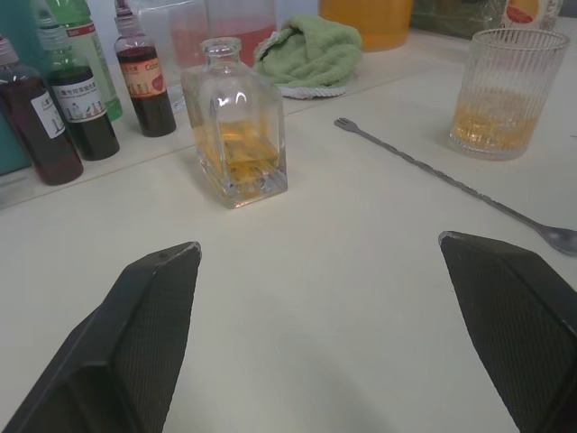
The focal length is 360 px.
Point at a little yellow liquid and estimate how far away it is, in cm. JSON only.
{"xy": [238, 153], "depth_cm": 26.5}
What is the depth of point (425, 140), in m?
0.360
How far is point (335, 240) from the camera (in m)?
0.247
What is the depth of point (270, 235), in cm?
25.4
